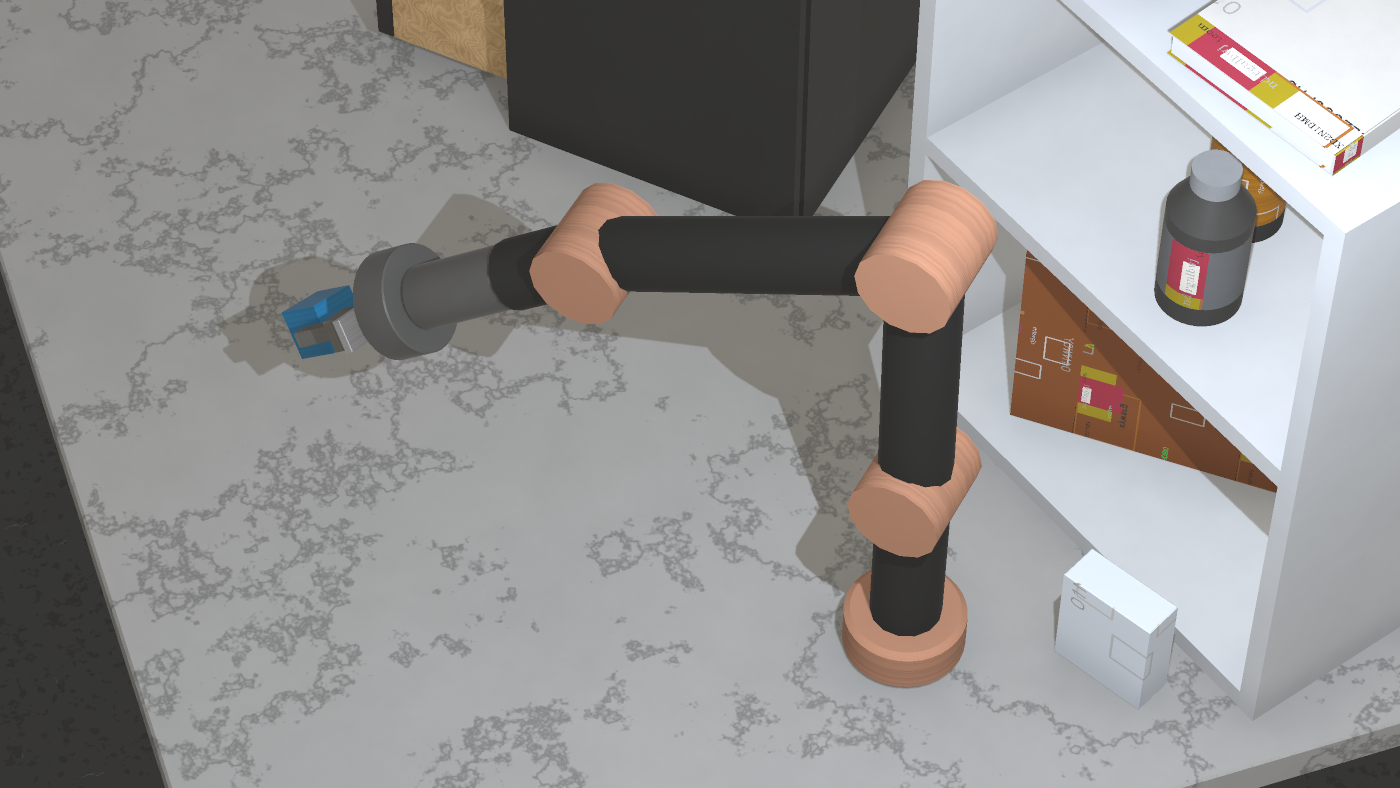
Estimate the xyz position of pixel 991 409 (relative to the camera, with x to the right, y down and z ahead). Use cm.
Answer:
(19.4, 1.0, 266.6)

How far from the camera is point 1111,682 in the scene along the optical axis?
2.529 metres

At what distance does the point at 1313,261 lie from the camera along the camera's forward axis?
2457 millimetres

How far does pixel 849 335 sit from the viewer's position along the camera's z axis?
272.6cm

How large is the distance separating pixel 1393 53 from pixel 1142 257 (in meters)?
0.270

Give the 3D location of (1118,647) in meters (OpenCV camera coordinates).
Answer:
(0.261, 0.158, 2.499)

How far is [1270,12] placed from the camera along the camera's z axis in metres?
2.260

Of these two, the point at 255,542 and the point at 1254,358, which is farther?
the point at 255,542

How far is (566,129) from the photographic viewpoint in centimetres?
281.8

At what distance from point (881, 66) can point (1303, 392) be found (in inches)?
24.38

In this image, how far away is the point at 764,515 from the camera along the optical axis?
262.5cm

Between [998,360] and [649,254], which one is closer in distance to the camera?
[649,254]

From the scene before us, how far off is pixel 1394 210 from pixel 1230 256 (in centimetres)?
19.7

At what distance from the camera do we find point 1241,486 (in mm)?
2624

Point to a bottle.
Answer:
(1206,242)

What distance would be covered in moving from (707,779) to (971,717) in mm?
173

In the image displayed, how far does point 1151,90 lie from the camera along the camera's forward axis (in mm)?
2550

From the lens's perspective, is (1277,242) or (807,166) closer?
(1277,242)
